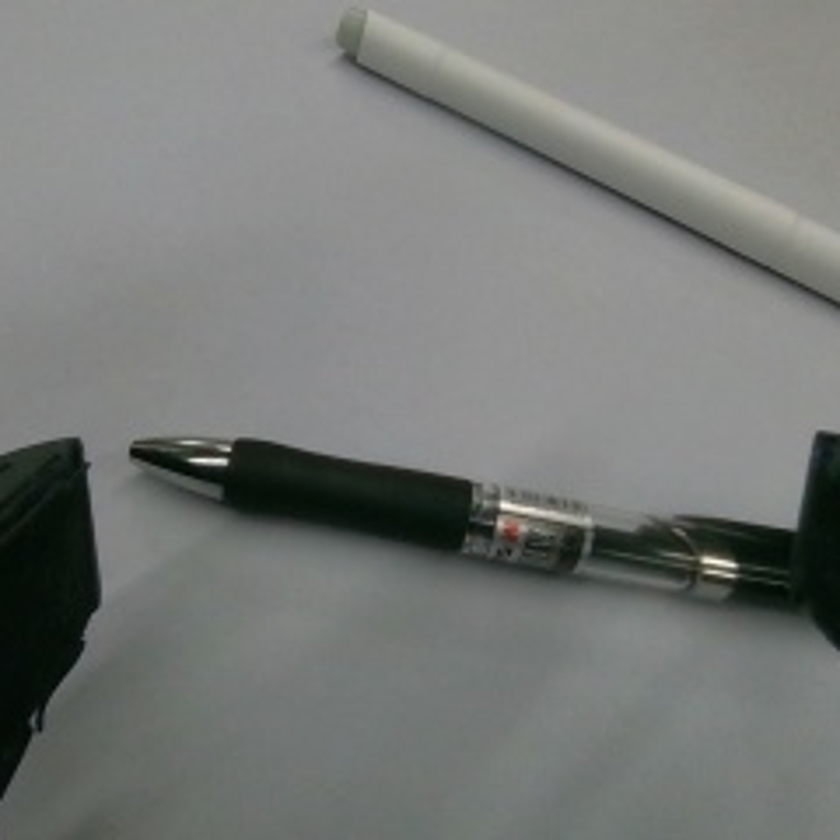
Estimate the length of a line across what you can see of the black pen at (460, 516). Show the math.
True size ≈ 1.0 cm
Endpoints: (455, 548), (467, 482)
Size in pixels = √((467 − 455)² + (548 − 482)²) = 67 px
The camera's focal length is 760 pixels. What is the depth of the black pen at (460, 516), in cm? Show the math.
Depth = focal length × true size ÷ size in pixels = 760 × 1.0 ÷ 67 = 11.3 cm
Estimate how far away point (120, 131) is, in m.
0.168
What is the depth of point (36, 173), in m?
0.158
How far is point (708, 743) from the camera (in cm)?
11.2
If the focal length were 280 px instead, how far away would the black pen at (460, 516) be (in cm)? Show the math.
Depth = focal length × true size ÷ size in pixels = 280 × 1.0 ÷ 67 = 4.2 cm
